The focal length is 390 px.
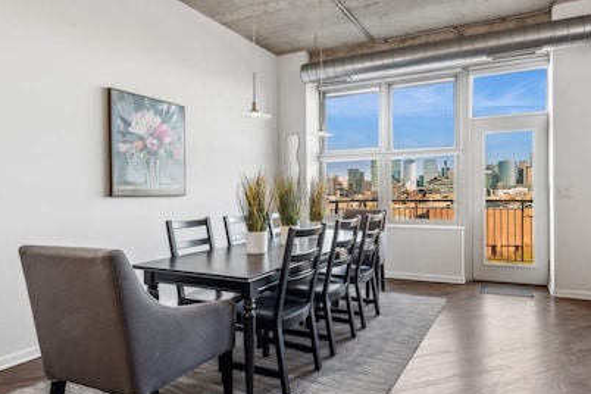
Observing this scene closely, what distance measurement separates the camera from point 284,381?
218cm

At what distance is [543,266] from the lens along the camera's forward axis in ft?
14.3

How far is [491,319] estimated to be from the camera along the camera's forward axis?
3.27 meters

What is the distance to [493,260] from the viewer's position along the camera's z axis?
4.65m

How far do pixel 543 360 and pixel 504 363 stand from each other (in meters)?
0.28

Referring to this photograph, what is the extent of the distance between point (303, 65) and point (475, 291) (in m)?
3.63

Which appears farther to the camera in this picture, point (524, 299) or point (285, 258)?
point (524, 299)

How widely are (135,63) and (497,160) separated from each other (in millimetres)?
4154

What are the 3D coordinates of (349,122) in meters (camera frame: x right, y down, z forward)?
(0.85, -1.11, 5.76)

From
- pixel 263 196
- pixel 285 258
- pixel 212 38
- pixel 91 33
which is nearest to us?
pixel 285 258

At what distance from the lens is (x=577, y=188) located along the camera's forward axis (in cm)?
377

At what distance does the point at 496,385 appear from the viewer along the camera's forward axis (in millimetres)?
2167

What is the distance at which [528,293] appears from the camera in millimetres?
4029

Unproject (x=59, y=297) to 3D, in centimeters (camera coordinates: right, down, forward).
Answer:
(-90, 39, 166)

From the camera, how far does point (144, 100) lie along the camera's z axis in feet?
12.3

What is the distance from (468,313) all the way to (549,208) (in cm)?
189

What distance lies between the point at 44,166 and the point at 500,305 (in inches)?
163

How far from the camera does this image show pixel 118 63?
3.59 m

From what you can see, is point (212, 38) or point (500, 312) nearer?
point (500, 312)

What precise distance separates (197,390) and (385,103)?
4327 millimetres

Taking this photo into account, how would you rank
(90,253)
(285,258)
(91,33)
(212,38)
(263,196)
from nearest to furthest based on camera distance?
(90,253) → (285,258) → (263,196) → (91,33) → (212,38)

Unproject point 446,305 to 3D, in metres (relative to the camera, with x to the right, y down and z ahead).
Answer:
(1.55, 1.10, 3.76)
